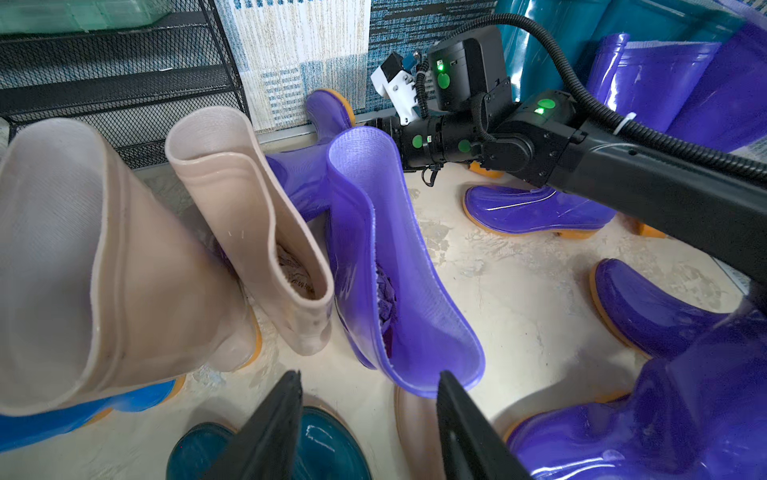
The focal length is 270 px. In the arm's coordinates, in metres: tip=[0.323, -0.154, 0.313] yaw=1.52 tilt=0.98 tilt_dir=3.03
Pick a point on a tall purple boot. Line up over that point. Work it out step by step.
Tall purple boot: at (688, 427)
Spot straight below the gripper: (353, 391)
Gap right in the image ≈ 0.309 m
Gap up in the image ≈ -0.029 m
Image right, in the arm's axes = (cos(yaw), sin(yaw)) = (cos(1.52), sin(1.52)) = (0.051, 0.999)
Image up, in the arm's axes = (-sin(yaw), cos(yaw)) = (-0.999, 0.051)
Move = gap right * image right + gap up * image up = 0.309 * (0.051, 0.999) + (-0.029) * (-0.999, 0.051) = (0.045, 0.307) m
Target = tip + move = (0.323, -0.154) + (0.045, 0.307) = (0.368, 0.153) m
Distance to move = sqrt(0.045^2 + 0.307^2) = 0.310 m
Lined up before moving (within 0.02 m)? 0.310 >= 0.02, so no
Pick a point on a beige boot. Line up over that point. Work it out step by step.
Beige boot: at (124, 305)
Spot straight below the gripper: (353, 391)
Gap right in the image ≈ -0.125 m
Gap up in the image ≈ 0.035 m
Image right, in the arm's axes = (cos(yaw), sin(yaw)) = (cos(1.52), sin(1.52)) = (0.051, 0.999)
Image up, in the arm's axes = (-sin(yaw), cos(yaw)) = (-0.999, 0.051)
Move = gap right * image right + gap up * image up = -0.125 * (0.051, 0.999) + 0.035 * (-0.999, 0.051) = (-0.041, -0.123) m
Target = tip + move = (0.323, -0.154) + (-0.041, -0.123) = (0.282, -0.277) m
Distance to move = sqrt((-0.041)^2 + (-0.123)^2) = 0.130 m
Lined up before moving (within 0.02 m)? 0.130 >= 0.02, so no
